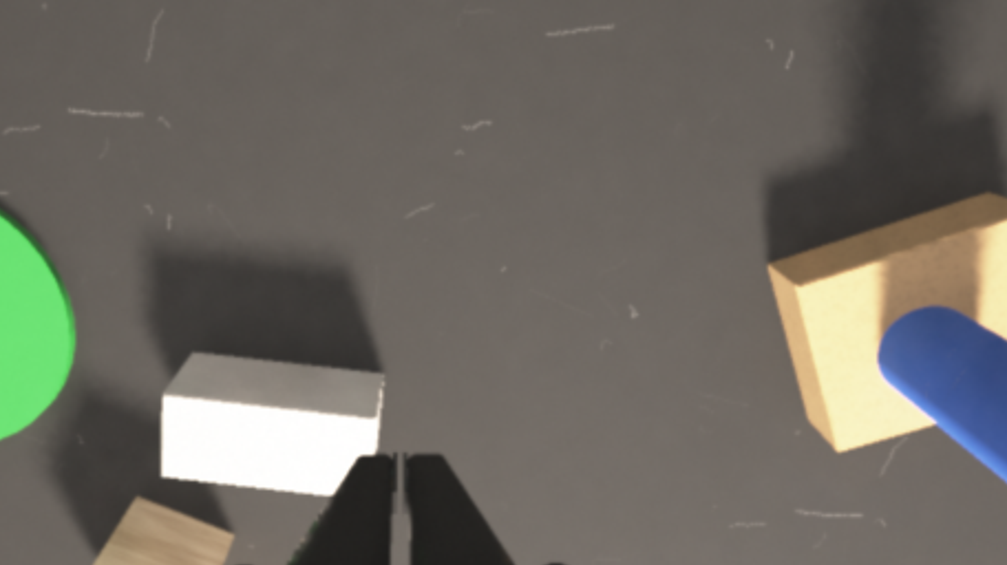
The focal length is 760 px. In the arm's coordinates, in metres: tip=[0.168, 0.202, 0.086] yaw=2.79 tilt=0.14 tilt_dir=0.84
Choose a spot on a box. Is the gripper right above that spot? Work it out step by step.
Box: pixel (268, 422)
Going straight down, the gripper lands at: (418, 267)
Offset right in the image ≈ -0.044 m
Offset up in the image ≈ -0.040 m
Image right, in the arm's axes = (cos(yaw), sin(yaw)) = (cos(2.79), sin(2.79)) = (-0.939, 0.344)
Image up, in the arm's axes = (-sin(yaw), cos(yaw)) = (-0.344, -0.939)
Move = offset right × image right + offset up × image up = -0.044 × (-0.939, 0.344) + (-0.040) × (-0.344, -0.939) = (0.055, 0.022) m
Goal = tip + move = (0.168, 0.202) + (0.055, 0.022) = (0.223, 0.224) m
Distance to move = √(0.055² + 0.022²) = 0.059 m
Lined up (within 0.02 m)? 0.059 ≥ 0.02, so no
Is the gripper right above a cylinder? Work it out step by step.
Cylinder: pixel (1005, 407)
Going straight down, the gripper lands at: (418, 267)
Offset right in the image ≈ 0.140 m
Offset up in the image ≈ -0.009 m
Image right, in the arm's axes = (cos(yaw), sin(yaw)) = (cos(2.79), sin(2.79)) = (-0.939, 0.344)
Image up, in the arm's axes = (-sin(yaw), cos(yaw)) = (-0.344, -0.939)
Move = offset right × image right + offset up × image up = 0.140 × (-0.939, 0.344) + (-0.009) × (-0.344, -0.939) = (-0.128, 0.057) m
Goal = tip + move = (0.168, 0.202) + (-0.128, 0.057) = (0.040, 0.259) m
Distance to move = √((-0.128)² + 0.057²) = 0.140 m
Lined up (within 0.02 m)? 0.140 ≥ 0.02, so no
